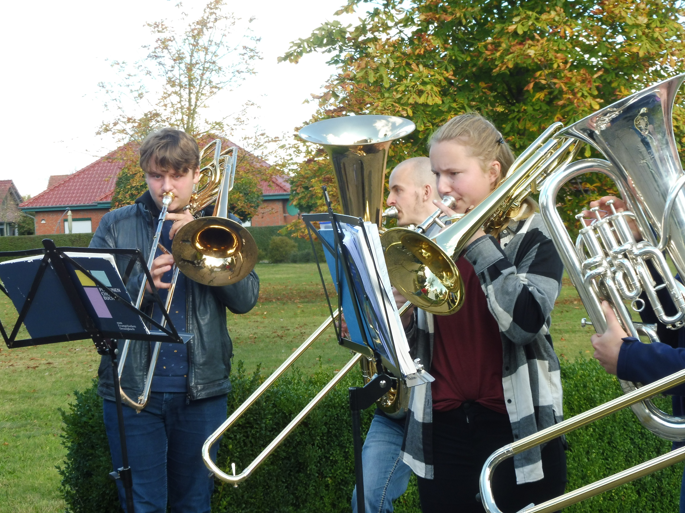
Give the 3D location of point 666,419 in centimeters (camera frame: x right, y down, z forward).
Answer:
(94, 47, 196)

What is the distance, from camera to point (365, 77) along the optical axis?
262 inches

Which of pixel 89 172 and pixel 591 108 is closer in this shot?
pixel 591 108

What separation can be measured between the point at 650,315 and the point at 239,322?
10565 millimetres

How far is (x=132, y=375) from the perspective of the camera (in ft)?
9.11

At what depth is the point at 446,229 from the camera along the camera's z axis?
7.01 feet

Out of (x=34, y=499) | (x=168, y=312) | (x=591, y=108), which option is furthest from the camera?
(x=591, y=108)

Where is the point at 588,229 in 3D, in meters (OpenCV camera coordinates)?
(0.76, -0.08, 2.10)

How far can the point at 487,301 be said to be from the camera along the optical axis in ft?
7.10

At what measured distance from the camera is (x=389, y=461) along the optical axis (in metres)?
2.76

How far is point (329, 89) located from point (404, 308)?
5198 millimetres

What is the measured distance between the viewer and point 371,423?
9.77 ft

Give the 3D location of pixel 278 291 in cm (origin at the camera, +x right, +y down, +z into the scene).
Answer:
(-159, 88, 1678)

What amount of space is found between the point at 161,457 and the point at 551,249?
1768mm

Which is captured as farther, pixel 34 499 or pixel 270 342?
pixel 270 342

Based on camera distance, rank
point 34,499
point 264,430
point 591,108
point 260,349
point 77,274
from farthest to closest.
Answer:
point 260,349 > point 591,108 > point 34,499 > point 264,430 > point 77,274

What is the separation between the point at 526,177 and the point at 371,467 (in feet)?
4.33

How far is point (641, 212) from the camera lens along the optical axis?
2024 mm

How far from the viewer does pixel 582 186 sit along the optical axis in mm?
7177

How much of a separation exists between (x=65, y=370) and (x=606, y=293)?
8.02 m

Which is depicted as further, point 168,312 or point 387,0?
point 387,0

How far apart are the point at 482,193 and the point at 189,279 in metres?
1.34

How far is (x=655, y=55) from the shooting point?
21.9 feet
